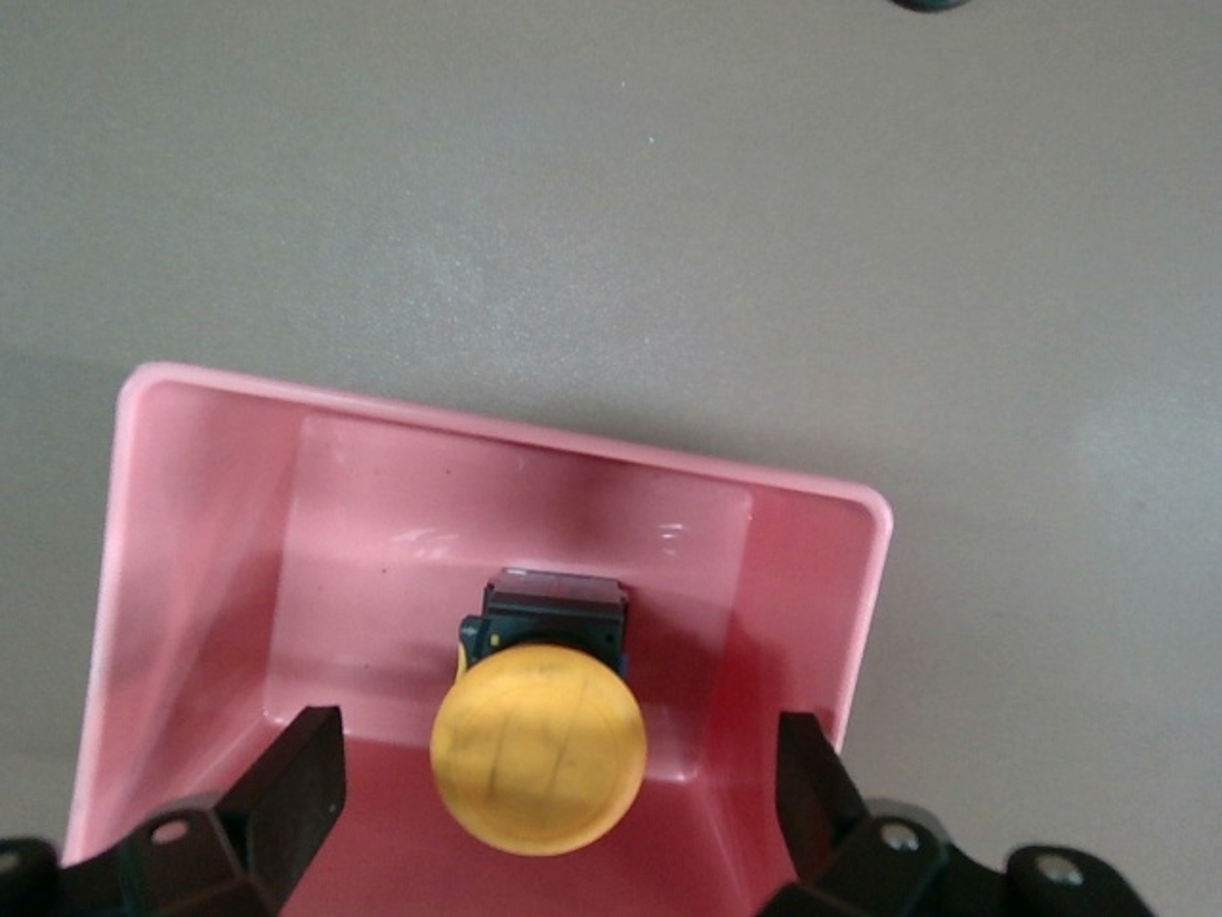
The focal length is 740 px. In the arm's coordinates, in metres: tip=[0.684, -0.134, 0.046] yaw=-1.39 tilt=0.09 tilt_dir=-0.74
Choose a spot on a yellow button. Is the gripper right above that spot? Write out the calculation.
Yellow button: pixel (537, 746)
Spot straight below the gripper: (567, 730)
Gap right in the picture ≈ -0.006 m
Gap up in the picture ≈ 0.012 m, ignoring height (the point only appears below the landing spot because of the viewpoint)
Picture right, in the arm's axes = (cos(yaw), sin(yaw)) = (cos(-1.39), sin(-1.39)) = (0.180, -0.984)
Picture up, in the arm's axes = (-sin(yaw), cos(yaw)) = (0.984, 0.180)
Move = gap right · picture right + gap up · picture up = -0.006 · (0.180, -0.984) + 0.012 · (0.984, 0.180) = (0.011, 0.008) m
Target = tip + move = (0.684, -0.134) + (0.011, 0.008) = (0.695, -0.126) m
Length of the move = √(0.011² + 0.008²) = 0.014 m
Lined up (within 0.02 m)? 0.014 < 0.02, so yes
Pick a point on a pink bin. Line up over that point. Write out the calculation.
Pink bin: pixel (191, 495)
Spot straight below the gripper: (567, 730)
Gap right in the picture ≈ -0.076 m
Gap up in the picture ≈ 0.055 m
Picture right, in the arm's axes = (cos(yaw), sin(yaw)) = (cos(-1.39), sin(-1.39)) = (0.180, -0.984)
Picture up, in the arm's axes = (-sin(yaw), cos(yaw)) = (0.984, 0.180)
Move = gap right · picture right + gap up · picture up = -0.076 · (0.180, -0.984) + 0.055 · (0.984, 0.180) = (0.040, 0.085) m
Target = tip + move = (0.684, -0.134) + (0.040, 0.085) = (0.724, -0.049) m
Length of the move = √(0.040² + 0.085²) = 0.094 m
Lined up to begin with (within 0.02 m)? 0.094 ≥ 0.02, so no
